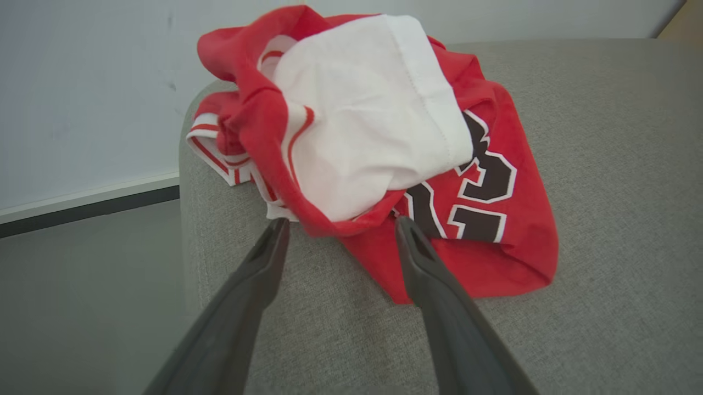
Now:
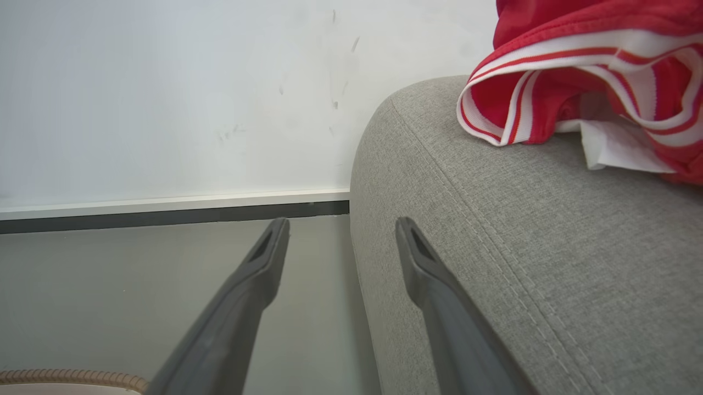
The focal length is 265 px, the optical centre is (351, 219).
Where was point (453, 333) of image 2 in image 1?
on the gripper
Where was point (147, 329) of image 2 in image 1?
[63, 320]
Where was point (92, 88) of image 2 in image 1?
out of view
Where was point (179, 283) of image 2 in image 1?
[85, 272]
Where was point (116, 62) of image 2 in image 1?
out of view
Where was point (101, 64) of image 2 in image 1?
out of view
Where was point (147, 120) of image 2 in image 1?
out of view
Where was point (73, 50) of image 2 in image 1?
out of view
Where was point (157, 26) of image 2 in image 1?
out of view
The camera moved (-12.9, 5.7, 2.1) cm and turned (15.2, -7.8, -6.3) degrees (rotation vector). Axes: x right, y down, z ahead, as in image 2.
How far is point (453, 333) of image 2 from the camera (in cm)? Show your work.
Match in image 1: it moves with the camera, so can't triangulate
Depth ≈ 6.4 cm
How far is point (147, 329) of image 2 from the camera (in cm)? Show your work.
Match in image 1: (63, 320)
Lens distortion: too large to triangulate
Depth ≈ 40.5 cm
